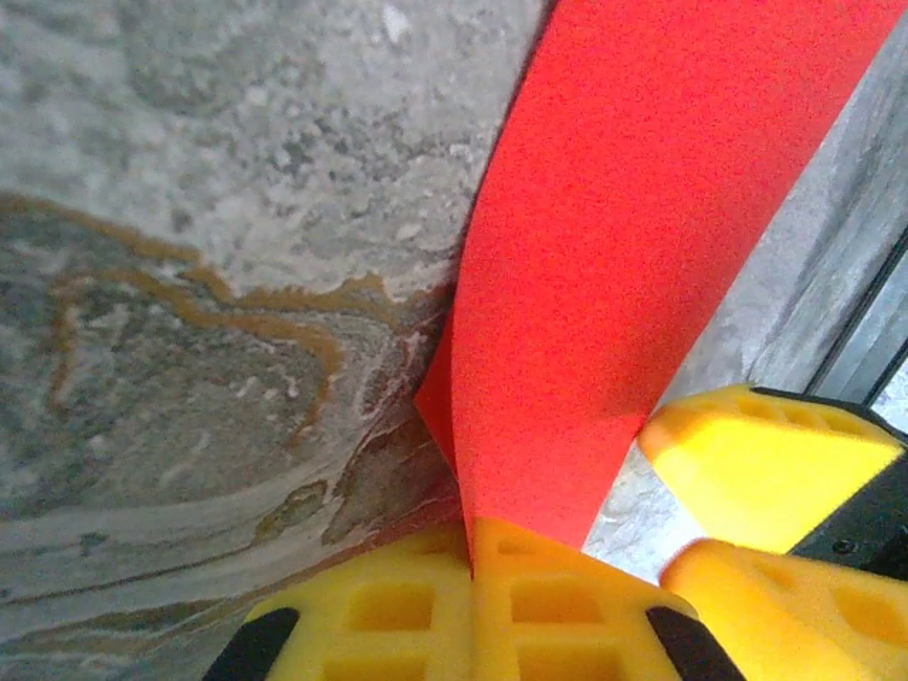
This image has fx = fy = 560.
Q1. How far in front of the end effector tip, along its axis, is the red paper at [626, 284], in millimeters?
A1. 24 millimeters forward.

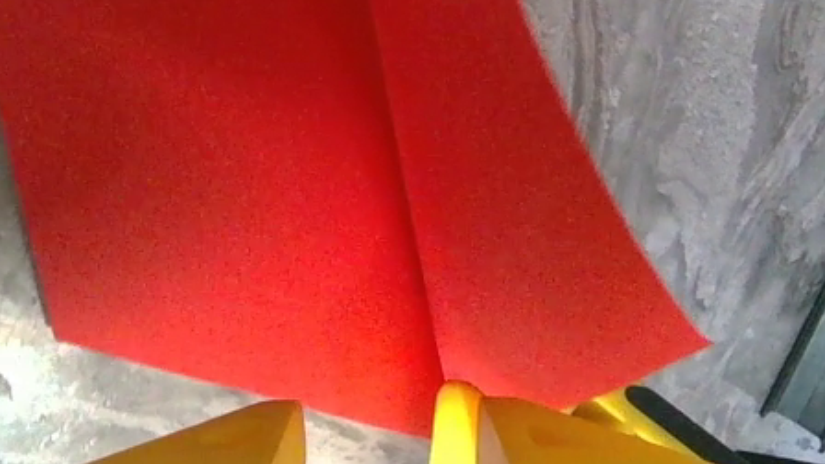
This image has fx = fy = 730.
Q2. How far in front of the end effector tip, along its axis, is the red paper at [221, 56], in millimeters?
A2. 30 millimeters forward.

